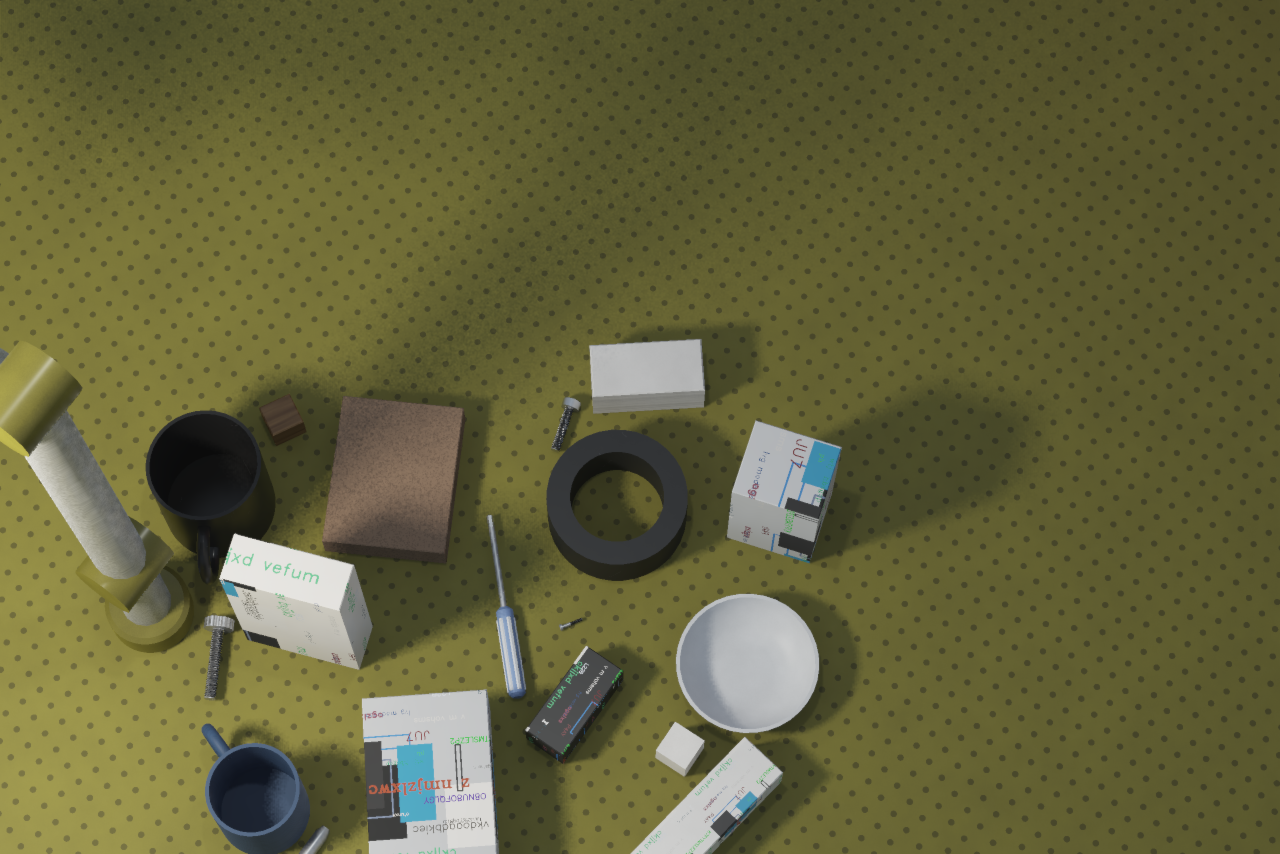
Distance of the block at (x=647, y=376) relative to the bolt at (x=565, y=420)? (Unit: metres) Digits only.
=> 0.08
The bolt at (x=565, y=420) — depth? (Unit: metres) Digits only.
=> 2.52
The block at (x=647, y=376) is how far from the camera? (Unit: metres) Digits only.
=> 2.50
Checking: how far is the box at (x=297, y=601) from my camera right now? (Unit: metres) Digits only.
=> 2.30
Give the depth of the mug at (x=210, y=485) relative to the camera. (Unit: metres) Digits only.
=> 2.51
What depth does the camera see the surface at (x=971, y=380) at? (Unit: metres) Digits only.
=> 2.55
